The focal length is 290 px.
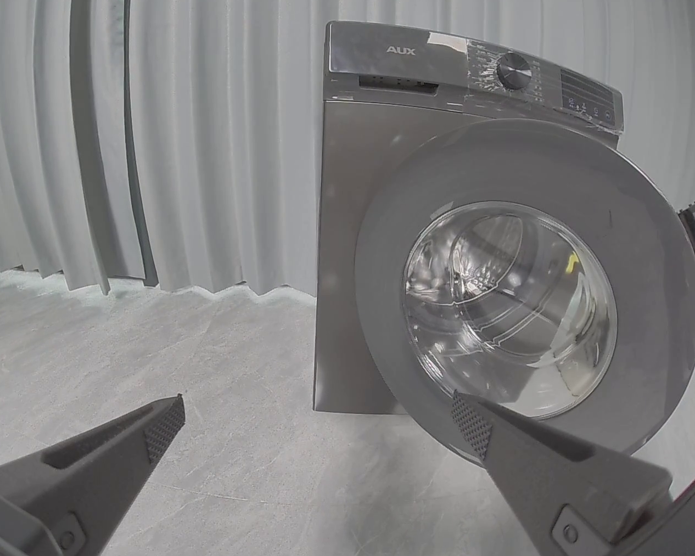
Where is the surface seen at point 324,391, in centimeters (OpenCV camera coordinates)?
(-5.2, 27.4, 66.6)

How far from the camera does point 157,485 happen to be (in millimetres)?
468

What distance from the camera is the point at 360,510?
1.672ft

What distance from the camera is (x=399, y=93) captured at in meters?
0.374

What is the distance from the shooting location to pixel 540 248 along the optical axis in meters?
0.516

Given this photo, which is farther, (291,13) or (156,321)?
(156,321)

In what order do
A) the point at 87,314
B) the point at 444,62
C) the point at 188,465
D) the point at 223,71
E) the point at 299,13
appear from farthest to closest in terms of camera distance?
the point at 87,314 → the point at 223,71 → the point at 299,13 → the point at 188,465 → the point at 444,62

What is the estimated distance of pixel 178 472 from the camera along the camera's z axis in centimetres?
50.9

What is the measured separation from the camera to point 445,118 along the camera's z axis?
39.5cm

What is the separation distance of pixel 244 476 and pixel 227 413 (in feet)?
0.602

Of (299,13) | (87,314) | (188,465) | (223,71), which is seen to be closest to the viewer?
(188,465)

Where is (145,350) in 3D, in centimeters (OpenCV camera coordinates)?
(-67.3, 26.1, 81.1)

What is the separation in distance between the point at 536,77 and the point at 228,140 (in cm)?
94.7

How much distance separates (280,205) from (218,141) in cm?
33.3

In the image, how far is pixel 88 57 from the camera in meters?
0.586

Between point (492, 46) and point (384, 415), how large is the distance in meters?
0.835

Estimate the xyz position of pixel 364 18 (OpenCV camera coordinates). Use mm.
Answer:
(80, -821, 703)

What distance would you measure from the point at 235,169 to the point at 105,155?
541 mm

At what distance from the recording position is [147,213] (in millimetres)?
917

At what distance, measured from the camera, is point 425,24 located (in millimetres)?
728

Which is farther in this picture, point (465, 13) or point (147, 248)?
point (147, 248)

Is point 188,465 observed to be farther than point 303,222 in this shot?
No

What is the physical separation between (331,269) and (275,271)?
0.702 meters
